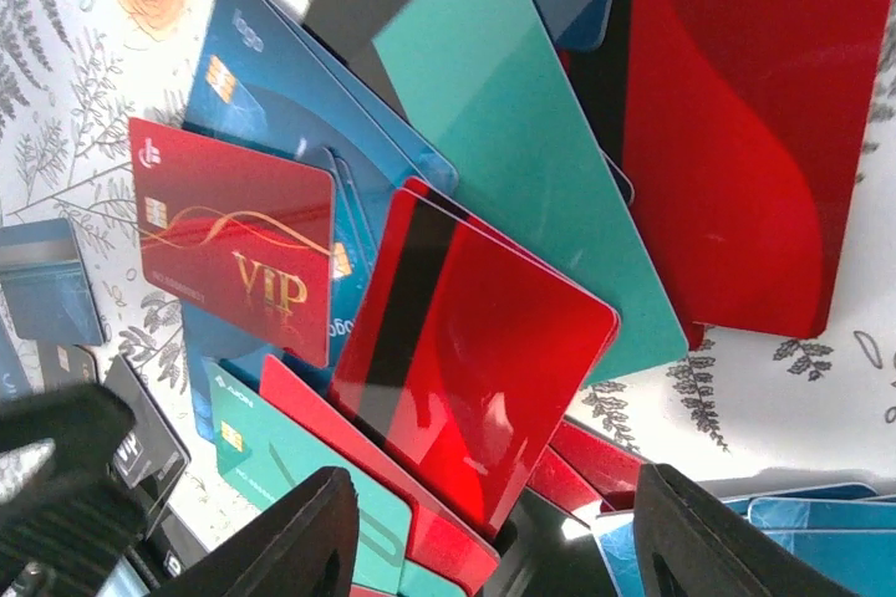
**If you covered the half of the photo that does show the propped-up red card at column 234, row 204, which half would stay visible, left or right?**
Right

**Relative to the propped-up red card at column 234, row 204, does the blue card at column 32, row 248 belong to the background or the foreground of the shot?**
The background

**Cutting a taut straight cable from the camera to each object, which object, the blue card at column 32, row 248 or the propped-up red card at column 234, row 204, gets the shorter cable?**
The propped-up red card

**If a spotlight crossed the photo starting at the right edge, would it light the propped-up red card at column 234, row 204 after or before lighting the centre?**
After

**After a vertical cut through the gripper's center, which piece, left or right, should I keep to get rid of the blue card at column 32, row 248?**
Right

